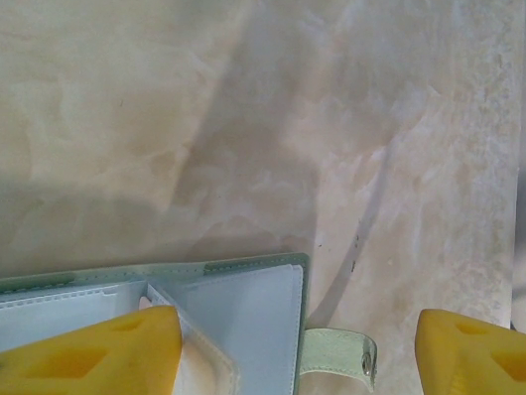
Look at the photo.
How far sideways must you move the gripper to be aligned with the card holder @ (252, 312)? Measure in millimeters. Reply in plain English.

The side offset from the fingertips to the card holder @ (252, 312) works out to 19 mm left.

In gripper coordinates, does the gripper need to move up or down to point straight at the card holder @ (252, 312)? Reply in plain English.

In gripper coordinates, the vertical direction toward the card holder @ (252, 312) is down.

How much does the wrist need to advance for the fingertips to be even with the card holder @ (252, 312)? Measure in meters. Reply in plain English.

To be level with the card holder @ (252, 312), the gripper must still advance 0.052 m.

